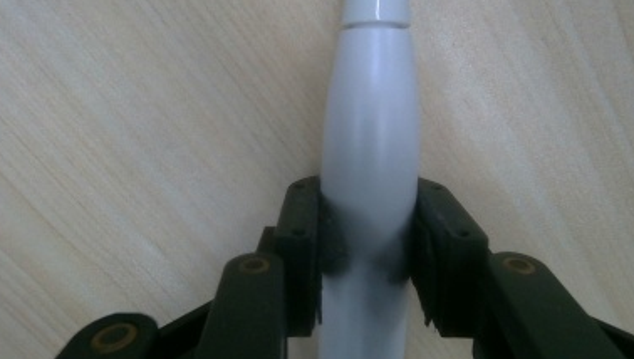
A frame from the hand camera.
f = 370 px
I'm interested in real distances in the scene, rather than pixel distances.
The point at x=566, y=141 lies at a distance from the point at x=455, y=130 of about 4 cm.
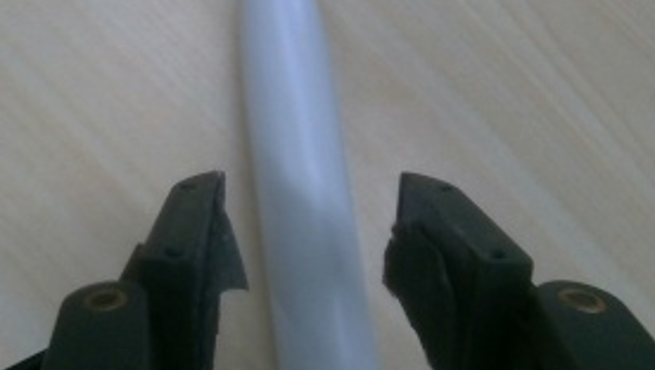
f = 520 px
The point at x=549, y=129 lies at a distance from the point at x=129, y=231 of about 14 cm.
